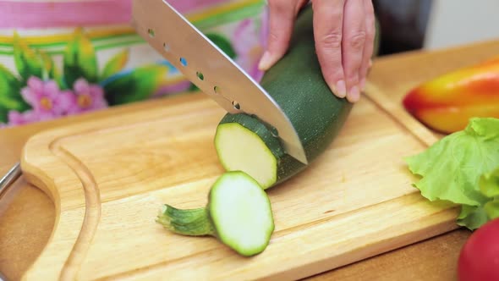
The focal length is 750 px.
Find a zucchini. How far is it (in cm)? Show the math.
Position in the image: (298, 108)
Edges: (249, 174), (310, 5)
Size in the image = √((310 − 249)² + (174 − 5)²) = 180 px
True size ≈ 14.6 cm
Depth = focal length × true size / size in the image = 750 × 14.6 / 180 = 60.8 cm
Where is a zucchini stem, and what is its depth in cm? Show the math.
Position in the image: (186, 221)
Edges: (158, 215), (213, 228)
Size in the image = √((213 − 158)² + (228 − 215)²) = 57 px
True size ≈ 4.2 cm
Depth = focal length × true size / size in the image = 750 × 4.2 / 57 = 55.3 cm
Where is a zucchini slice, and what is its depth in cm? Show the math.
Position in the image: (227, 215)
Edges: (157, 217), (271, 213)
Size in the image = √((271 − 157)² + (217 − 213)²) = 114 px
True size ≈ 8.4 cm
Depth = focal length × true size / size in the image = 750 × 8.4 / 114 = 55.3 cm
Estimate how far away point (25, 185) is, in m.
0.638
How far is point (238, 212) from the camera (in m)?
0.546
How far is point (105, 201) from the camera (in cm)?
59.6
